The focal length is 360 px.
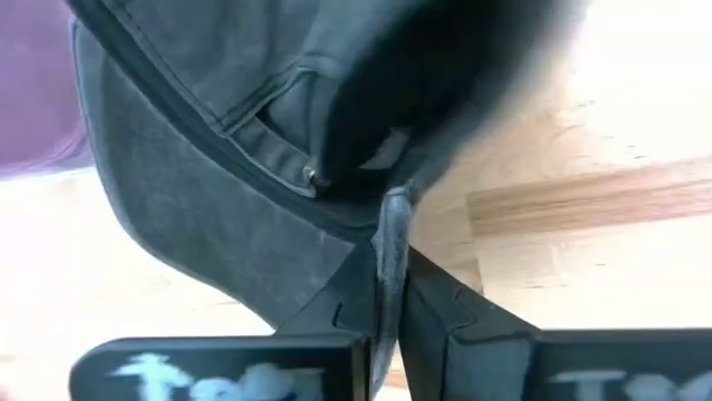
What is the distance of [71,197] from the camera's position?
10.60 inches

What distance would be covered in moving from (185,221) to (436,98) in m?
0.130

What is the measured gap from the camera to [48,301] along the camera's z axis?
0.322m

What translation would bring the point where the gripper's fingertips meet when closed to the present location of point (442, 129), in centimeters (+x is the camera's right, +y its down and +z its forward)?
(2.1, -4.4, 2.4)

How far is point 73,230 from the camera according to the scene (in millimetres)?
277

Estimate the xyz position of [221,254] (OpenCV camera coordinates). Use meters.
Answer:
(-0.065, 0.027, 0.176)

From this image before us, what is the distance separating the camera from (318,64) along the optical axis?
139 millimetres

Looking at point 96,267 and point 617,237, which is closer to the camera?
point 617,237

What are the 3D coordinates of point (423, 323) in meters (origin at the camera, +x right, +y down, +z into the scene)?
(0.013, 0.025, 0.072)

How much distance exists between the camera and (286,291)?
16.7 centimetres

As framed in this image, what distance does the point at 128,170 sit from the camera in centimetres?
17.4

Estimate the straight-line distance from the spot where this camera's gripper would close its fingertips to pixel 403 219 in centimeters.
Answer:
2.7

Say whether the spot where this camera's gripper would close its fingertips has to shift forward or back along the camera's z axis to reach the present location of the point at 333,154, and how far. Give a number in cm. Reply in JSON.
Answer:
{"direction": "forward", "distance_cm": 3.2}

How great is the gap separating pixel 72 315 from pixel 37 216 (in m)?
0.089

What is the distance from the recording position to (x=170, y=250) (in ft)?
0.602

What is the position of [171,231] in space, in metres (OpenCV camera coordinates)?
(-0.092, 0.016, 0.180)

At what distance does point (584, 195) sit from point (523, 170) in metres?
0.021

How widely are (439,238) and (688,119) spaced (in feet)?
0.275

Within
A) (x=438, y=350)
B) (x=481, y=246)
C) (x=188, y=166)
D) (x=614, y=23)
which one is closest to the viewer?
(x=438, y=350)

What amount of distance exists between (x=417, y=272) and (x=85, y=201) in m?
0.277

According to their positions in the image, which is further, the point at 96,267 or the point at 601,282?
the point at 96,267

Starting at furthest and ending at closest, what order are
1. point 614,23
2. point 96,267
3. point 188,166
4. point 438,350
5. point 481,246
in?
point 96,267, point 188,166, point 481,246, point 614,23, point 438,350

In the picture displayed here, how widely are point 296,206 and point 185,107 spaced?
0.066m

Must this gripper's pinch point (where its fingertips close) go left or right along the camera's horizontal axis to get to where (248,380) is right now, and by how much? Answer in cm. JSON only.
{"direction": "left", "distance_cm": 2.1}

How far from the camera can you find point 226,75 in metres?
0.152

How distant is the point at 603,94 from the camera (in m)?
0.111

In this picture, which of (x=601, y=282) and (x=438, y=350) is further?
(x=601, y=282)
